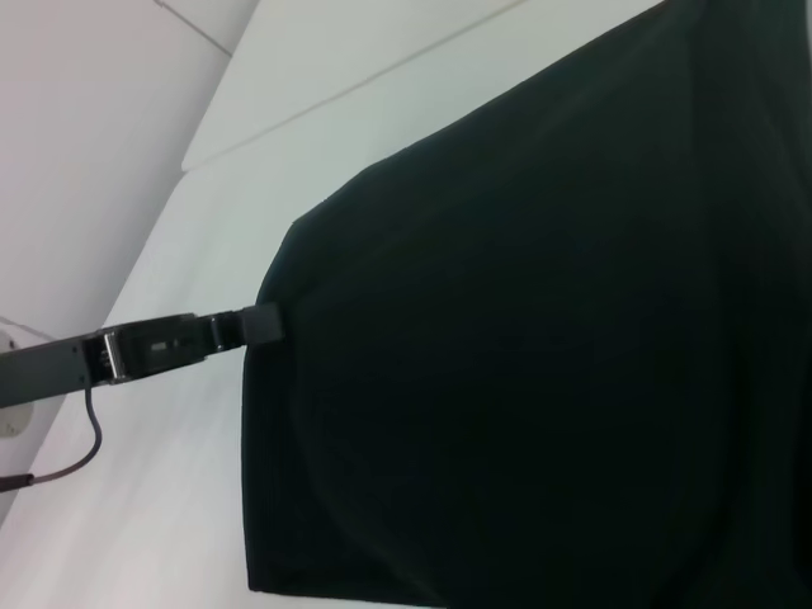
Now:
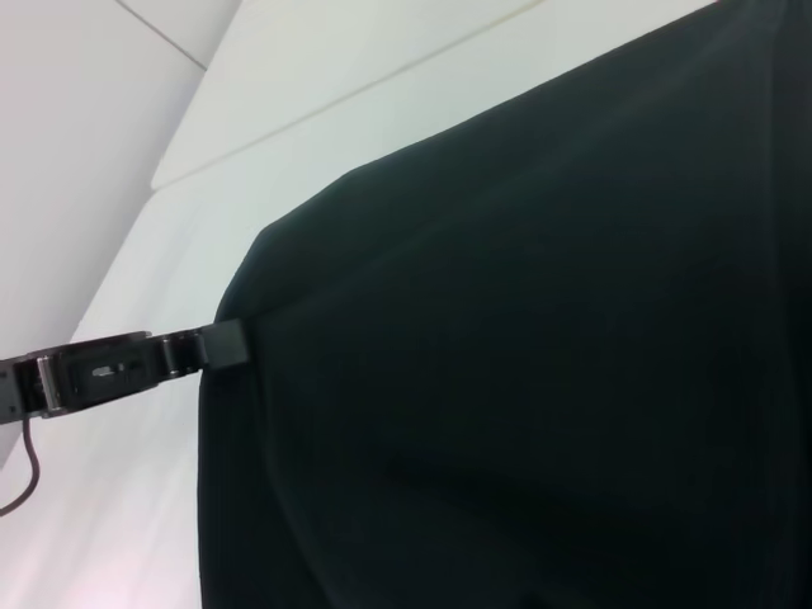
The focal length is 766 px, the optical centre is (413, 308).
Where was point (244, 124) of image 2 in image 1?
[266, 110]
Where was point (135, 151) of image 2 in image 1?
[165, 135]
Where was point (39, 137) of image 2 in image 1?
[77, 123]
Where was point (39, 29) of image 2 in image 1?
[75, 20]
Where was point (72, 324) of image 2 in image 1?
[110, 298]
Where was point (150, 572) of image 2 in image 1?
[184, 513]
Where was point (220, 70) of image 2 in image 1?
[244, 57]
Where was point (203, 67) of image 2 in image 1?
[229, 54]
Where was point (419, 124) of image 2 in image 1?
[423, 111]
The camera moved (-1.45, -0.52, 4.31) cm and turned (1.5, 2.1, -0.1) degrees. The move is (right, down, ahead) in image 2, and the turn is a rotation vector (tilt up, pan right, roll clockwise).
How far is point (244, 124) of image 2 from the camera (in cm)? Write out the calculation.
Same point in image 1: (266, 110)
Lens distortion: small
Corrected for the turn = (266, 110) rotated by (-1.5, -2.1, 0.1) degrees = (238, 130)
Parallax in x = 238 − 244 = -6 px, too small to triangulate
Depth ≈ 68.8 cm
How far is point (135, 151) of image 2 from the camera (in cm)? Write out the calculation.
Same point in image 1: (165, 135)
Lens distortion: small
Corrected for the turn = (165, 135) rotated by (-1.5, -2.1, 0.1) degrees = (135, 153)
Parallax in y = 153 − 151 = 2 px, too small to triangulate
Depth ≈ 87.2 cm
